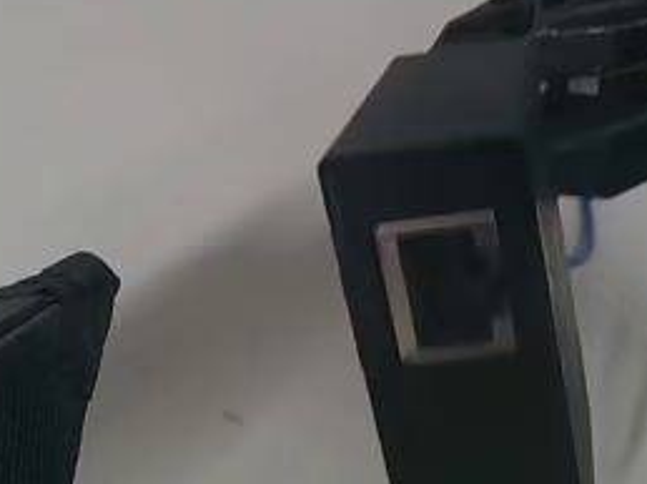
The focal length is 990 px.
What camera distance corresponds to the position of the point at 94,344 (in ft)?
0.32

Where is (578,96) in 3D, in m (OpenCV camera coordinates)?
(0.040, -0.023, 0.154)

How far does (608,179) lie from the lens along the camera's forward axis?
163 millimetres

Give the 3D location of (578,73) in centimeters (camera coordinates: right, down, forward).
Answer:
(4.0, -2.6, 15.2)

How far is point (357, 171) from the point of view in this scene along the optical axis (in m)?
0.09

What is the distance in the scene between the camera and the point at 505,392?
3.84 inches

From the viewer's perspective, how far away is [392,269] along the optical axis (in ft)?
0.31

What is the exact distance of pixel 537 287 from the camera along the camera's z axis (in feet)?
0.31

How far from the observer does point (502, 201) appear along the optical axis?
0.09m

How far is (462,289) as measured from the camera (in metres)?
0.10

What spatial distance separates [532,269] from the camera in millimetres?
93

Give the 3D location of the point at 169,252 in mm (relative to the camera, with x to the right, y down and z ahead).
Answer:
(-41, 3, 265)
